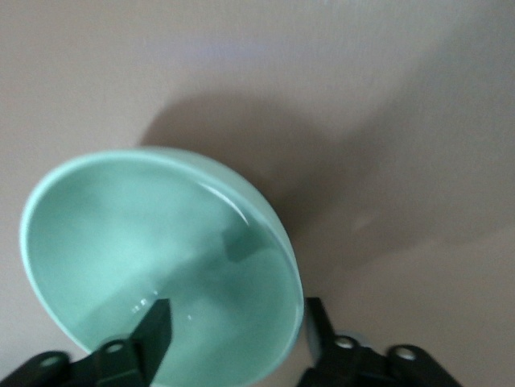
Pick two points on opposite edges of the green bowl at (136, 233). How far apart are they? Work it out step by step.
Real span ≈ 13.1 cm
Edge pixels: (24, 267), (297, 267)
Apparent span = 297 - 24 = 273 px
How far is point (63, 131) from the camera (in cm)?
17.7
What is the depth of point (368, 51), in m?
0.138
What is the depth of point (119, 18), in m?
0.148
